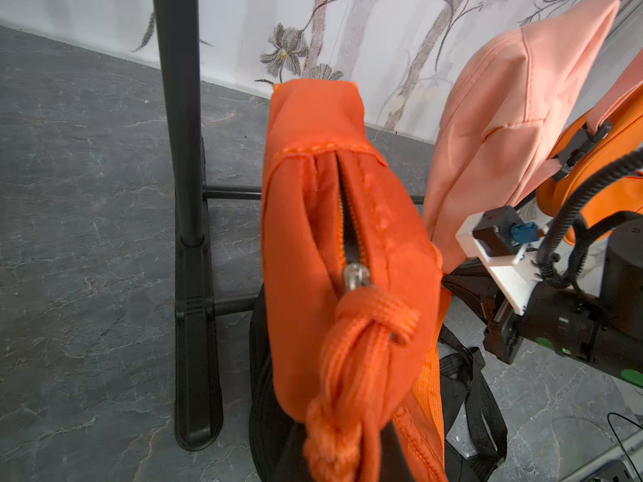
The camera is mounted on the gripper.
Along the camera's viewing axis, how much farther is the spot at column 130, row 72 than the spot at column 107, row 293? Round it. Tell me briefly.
Approximately 16 centimeters.
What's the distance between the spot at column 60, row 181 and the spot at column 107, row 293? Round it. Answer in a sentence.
That's roughly 15 centimeters.
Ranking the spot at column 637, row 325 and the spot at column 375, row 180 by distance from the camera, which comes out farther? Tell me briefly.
Looks like the spot at column 637, row 325.
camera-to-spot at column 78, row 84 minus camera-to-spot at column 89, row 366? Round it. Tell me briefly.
Roughly 15 centimeters farther from the camera.
